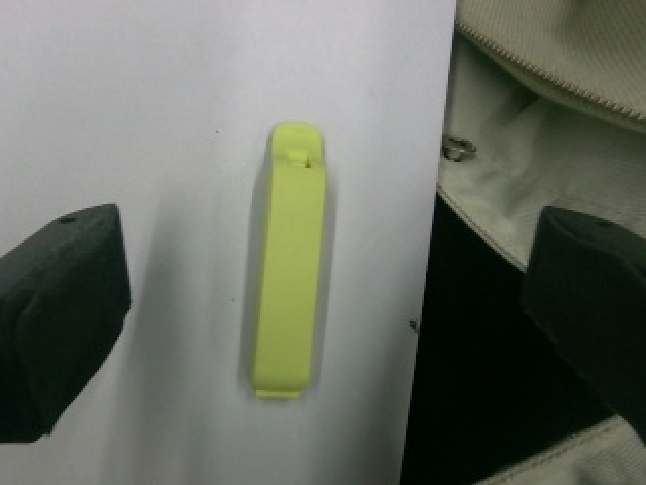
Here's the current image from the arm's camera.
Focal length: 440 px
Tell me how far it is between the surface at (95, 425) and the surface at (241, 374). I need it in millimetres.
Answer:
36 mm.
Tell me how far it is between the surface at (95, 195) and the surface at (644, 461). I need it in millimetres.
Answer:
166 mm.
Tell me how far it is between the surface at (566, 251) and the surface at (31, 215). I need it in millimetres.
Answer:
118 mm.
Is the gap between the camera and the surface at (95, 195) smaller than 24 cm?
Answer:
Yes.
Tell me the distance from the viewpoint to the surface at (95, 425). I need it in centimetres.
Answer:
10.1 cm.
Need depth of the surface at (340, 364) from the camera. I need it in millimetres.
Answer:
114 mm.
